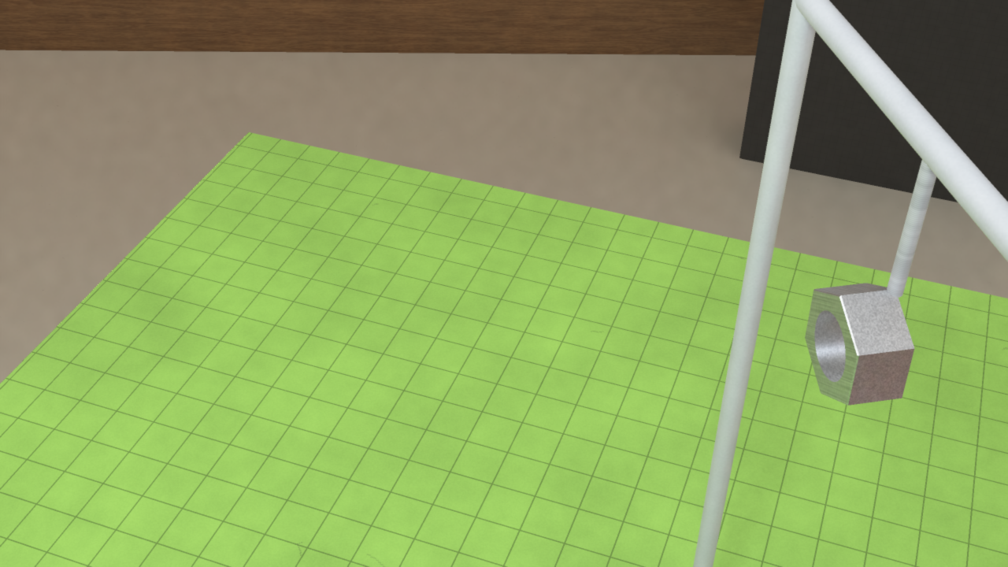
What's the straight distance from the nut @ (865, 342) over to the surface at (883, 68)?
Options: 101 mm | 62 mm
Answer: 62 mm
Let me know the depth of the nut @ (865, 342).
Options: 273 mm | 147 mm
Answer: 273 mm
What's the distance to the surface at (233, 265) from the camera position?
Options: 682 mm | 1426 mm
Answer: 682 mm
I need to know: is the surface at (961, 484) over 1000 mm from the camera?
Options: No | Yes
Answer: No
